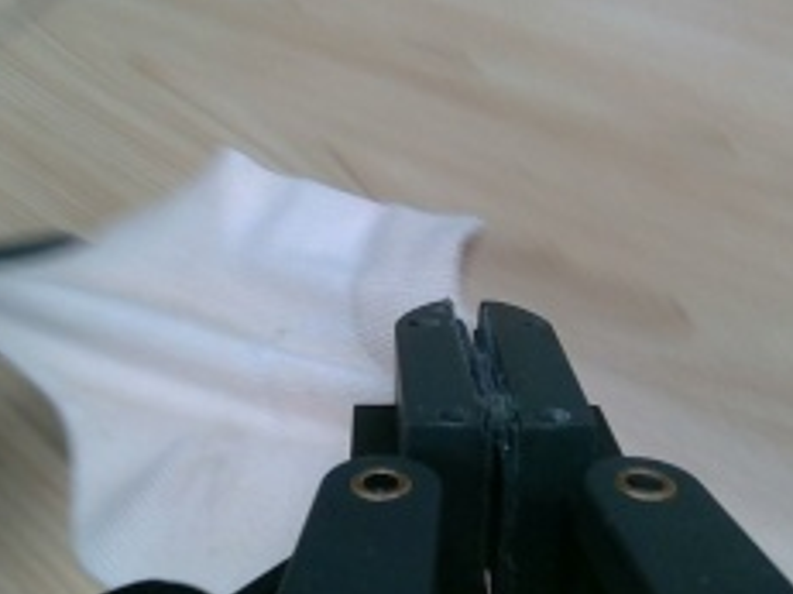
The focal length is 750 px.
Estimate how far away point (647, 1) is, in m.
0.272
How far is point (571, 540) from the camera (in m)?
0.080
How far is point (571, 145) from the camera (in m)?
0.246
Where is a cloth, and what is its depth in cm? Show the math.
Position in the image: (187, 338)
Opposite edges: (70, 444), (462, 217)
Apparent span = √((462 − 70)² + (444 − 217)²) = 453 px
Actual span ≈ 13.7 cm
Distance = focal length × actual span ÷ apparent span = 750 × 13.7 ÷ 453 = 22.7 cm
